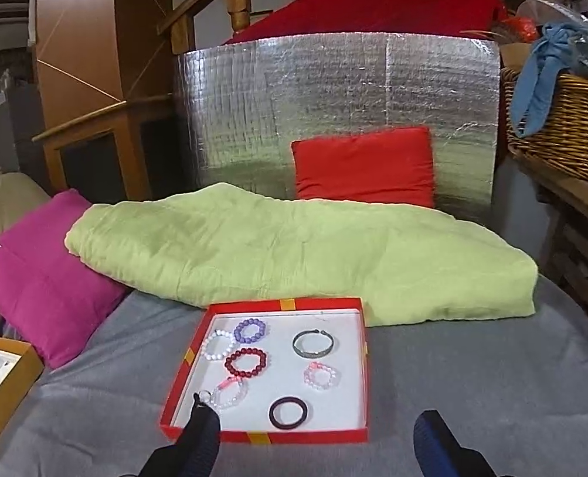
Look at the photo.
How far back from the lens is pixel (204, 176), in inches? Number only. 48.7
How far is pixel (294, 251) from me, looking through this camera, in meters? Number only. 0.637
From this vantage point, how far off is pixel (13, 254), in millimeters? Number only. 617
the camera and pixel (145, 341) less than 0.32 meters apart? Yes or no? no
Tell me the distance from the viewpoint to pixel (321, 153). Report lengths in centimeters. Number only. 106.3
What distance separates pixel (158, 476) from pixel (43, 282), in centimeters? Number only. 71.3
